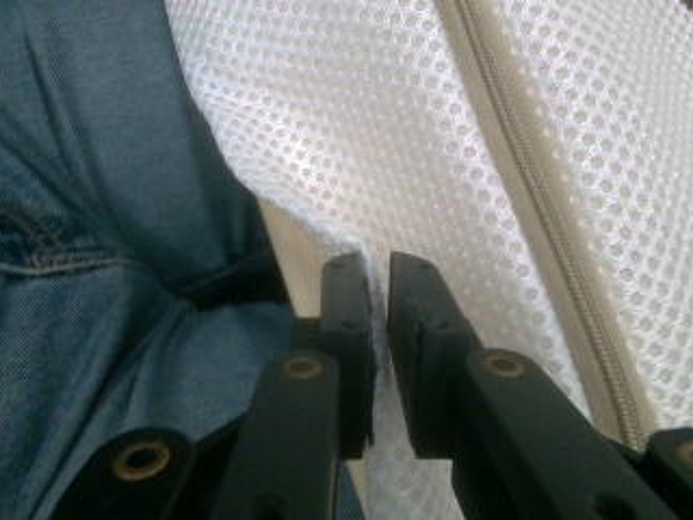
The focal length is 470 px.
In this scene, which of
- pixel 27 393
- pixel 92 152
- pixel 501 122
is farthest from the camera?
pixel 92 152

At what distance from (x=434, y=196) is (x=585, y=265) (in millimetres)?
49

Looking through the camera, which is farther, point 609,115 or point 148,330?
point 148,330

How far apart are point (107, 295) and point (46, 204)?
1.92 inches

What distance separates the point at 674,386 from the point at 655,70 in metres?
0.088

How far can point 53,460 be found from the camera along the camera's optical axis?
6.76 inches

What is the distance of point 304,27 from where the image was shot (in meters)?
0.118

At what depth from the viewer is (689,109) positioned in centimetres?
13.7

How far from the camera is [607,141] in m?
0.128

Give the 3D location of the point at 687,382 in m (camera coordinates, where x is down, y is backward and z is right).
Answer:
(0.029, -0.113, 0.081)

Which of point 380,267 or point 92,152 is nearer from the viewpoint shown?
point 380,267

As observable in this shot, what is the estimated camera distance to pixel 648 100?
13.3 centimetres

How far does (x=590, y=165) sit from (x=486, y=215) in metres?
0.045

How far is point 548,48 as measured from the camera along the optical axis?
0.125m

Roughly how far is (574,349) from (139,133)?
20.4 centimetres

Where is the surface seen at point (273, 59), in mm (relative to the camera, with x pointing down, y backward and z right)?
(-52, -122, -19)

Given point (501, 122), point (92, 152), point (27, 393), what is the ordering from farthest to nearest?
1. point (92, 152)
2. point (27, 393)
3. point (501, 122)

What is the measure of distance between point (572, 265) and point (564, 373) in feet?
0.099

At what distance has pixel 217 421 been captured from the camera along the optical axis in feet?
0.608

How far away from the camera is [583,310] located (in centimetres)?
12.3

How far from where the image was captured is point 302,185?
124 millimetres

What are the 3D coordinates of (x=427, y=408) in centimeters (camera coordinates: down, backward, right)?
(2.4, -7.6, 1.3)

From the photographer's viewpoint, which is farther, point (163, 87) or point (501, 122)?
point (163, 87)
